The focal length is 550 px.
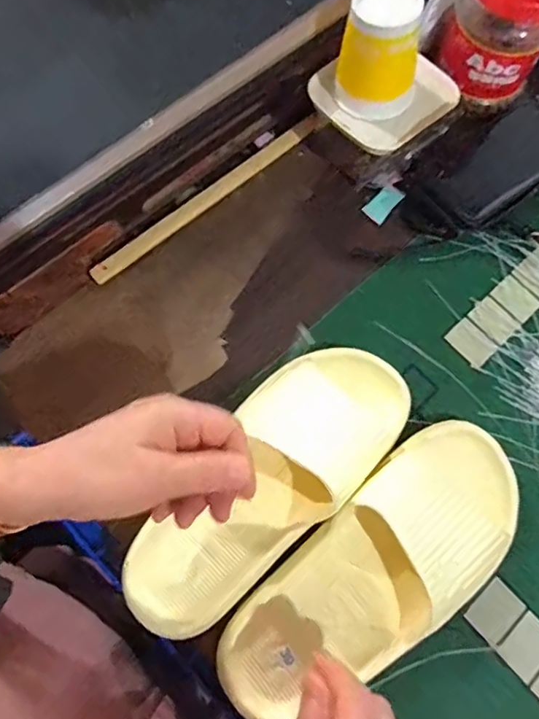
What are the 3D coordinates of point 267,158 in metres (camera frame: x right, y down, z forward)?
(-0.002, -0.193, 0.520)

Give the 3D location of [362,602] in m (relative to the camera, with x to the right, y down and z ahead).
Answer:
(0.065, 0.169, 0.395)

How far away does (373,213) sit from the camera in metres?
0.504

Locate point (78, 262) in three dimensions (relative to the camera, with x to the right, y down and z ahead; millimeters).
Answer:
(-158, -80, 452)

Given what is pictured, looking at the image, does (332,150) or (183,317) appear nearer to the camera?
(183,317)

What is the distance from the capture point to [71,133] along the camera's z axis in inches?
17.89

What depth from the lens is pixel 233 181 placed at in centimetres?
51.2

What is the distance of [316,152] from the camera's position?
1.706ft

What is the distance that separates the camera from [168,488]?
0.294 m

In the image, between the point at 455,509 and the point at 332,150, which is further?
the point at 332,150

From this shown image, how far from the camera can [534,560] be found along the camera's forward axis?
0.427m

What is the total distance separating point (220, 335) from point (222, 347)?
0.036 ft

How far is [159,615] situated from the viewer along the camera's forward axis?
379mm

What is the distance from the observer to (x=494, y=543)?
39.8 cm

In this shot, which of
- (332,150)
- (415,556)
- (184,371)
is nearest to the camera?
(415,556)

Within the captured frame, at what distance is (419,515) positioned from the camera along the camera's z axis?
0.388 metres

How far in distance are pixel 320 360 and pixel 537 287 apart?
21.0 cm

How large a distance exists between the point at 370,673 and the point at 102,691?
0.577 ft

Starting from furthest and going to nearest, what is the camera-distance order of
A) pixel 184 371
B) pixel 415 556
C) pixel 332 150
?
pixel 332 150 > pixel 184 371 > pixel 415 556

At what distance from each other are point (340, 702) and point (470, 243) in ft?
1.234

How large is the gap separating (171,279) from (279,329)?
0.104 metres

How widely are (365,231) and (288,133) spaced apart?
12.6cm

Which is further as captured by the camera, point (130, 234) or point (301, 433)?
point (130, 234)
